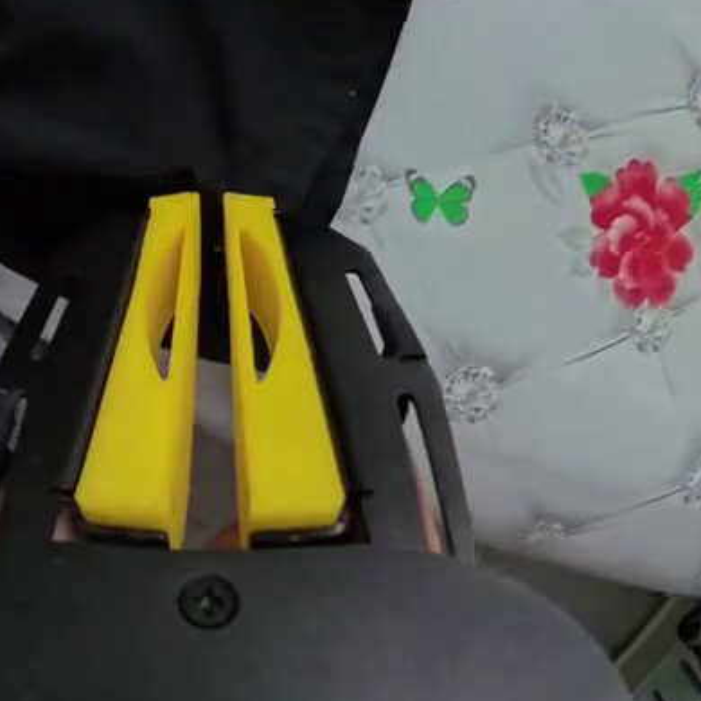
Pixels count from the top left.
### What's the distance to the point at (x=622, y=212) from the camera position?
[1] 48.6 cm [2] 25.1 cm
2

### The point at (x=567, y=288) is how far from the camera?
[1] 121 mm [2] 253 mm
2

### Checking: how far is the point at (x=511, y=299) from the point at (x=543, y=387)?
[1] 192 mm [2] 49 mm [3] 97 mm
2

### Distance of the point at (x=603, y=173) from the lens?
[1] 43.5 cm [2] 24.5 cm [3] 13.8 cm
2

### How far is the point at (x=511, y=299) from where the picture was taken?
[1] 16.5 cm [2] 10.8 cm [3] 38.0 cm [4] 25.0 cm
4

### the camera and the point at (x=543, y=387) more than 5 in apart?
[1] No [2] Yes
2

